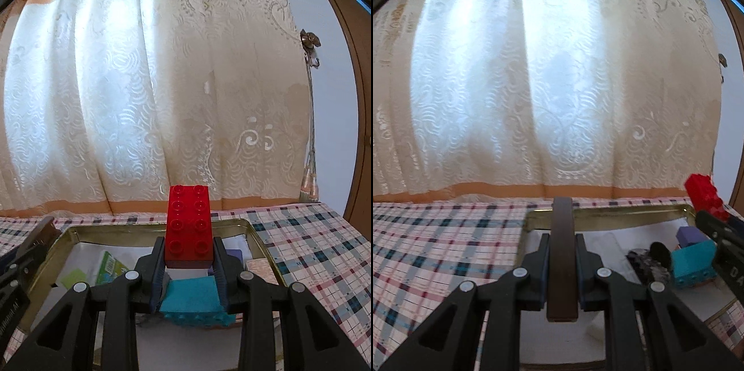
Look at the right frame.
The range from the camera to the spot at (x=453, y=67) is 10.2 inches.
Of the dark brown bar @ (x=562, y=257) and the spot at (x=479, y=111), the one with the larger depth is the spot at (x=479, y=111).
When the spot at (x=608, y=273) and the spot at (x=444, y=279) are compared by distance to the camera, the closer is the spot at (x=608, y=273).
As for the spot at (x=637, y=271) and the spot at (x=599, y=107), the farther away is the spot at (x=599, y=107).
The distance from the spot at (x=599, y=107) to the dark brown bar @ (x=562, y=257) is 10.6 inches.
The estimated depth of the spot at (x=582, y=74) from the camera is 10.1 inches.
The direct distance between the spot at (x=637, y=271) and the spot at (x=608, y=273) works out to 5.0 inches.
